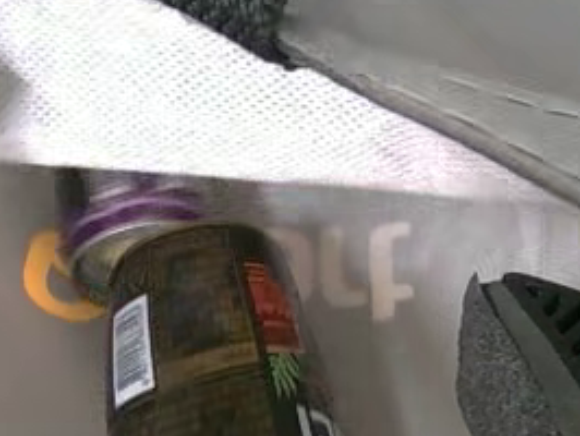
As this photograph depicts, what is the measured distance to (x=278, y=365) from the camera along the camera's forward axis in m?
0.23

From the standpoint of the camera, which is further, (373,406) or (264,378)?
(373,406)

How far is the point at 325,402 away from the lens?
0.776 ft

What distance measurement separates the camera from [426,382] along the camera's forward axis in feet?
0.94

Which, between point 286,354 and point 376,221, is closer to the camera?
point 286,354

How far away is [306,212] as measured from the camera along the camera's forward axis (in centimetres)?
32.4

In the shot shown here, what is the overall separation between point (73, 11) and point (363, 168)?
52mm

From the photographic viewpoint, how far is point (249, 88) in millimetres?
136

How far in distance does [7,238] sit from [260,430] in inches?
5.42

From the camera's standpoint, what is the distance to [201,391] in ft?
0.73

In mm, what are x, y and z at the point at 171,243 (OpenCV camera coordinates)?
(-36, 8, 259)

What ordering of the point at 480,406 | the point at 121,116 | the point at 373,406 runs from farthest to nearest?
the point at 373,406
the point at 121,116
the point at 480,406

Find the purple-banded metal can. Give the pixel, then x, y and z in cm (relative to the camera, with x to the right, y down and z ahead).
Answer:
[127,210], at (-5.2, -0.2, 26.9)

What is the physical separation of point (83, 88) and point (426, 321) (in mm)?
188

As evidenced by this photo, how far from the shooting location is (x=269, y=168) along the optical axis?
143 mm

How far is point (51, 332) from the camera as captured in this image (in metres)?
0.29

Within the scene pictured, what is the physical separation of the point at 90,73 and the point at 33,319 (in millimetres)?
178

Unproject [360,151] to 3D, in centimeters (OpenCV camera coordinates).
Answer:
(1.1, -1.1, 14.0)
